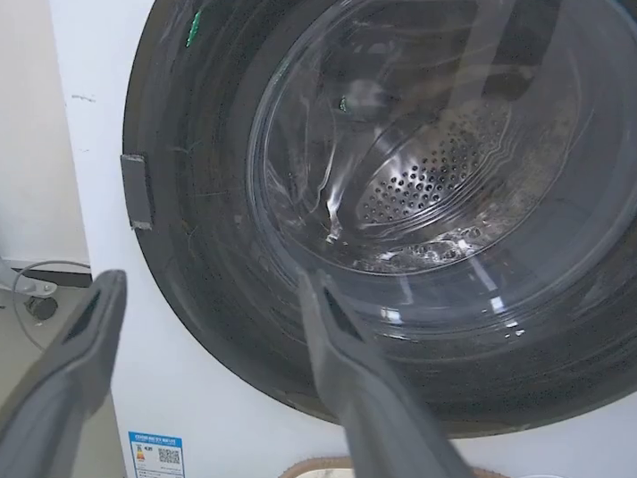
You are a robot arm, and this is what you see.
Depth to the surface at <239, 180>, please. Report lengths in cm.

Its depth is about 38.2 centimeters.

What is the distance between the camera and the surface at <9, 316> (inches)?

That's 35.7 inches.

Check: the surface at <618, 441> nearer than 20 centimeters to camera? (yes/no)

no

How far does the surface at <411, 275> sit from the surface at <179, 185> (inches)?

Roughly 9.7 inches.

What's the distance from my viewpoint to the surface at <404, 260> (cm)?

Estimated at 45.9 centimeters.

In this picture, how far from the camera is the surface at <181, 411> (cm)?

I'd estimate 48.4 centimeters.

